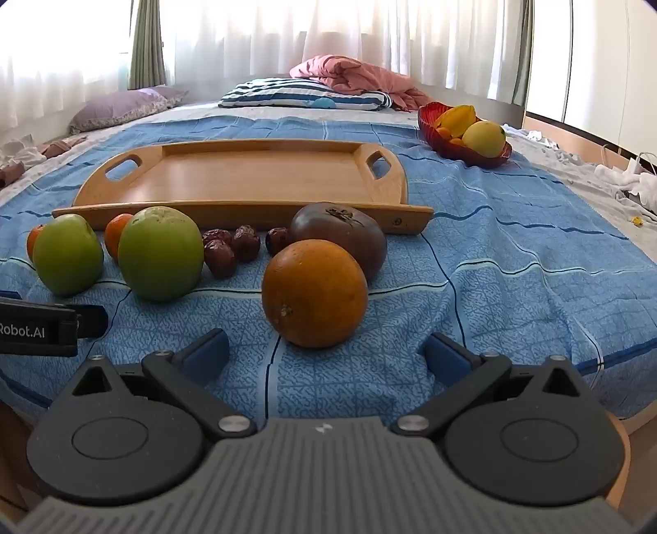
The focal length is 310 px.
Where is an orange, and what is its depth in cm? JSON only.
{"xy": [313, 284], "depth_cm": 13.2}
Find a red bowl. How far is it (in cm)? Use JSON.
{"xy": [430, 112], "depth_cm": 59.2}
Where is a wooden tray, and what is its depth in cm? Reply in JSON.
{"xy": [256, 182], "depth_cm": 32.5}
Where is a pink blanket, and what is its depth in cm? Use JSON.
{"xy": [345, 74], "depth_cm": 107.1}
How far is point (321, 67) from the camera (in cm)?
108.1
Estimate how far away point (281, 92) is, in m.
1.092
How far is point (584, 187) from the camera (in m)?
0.501
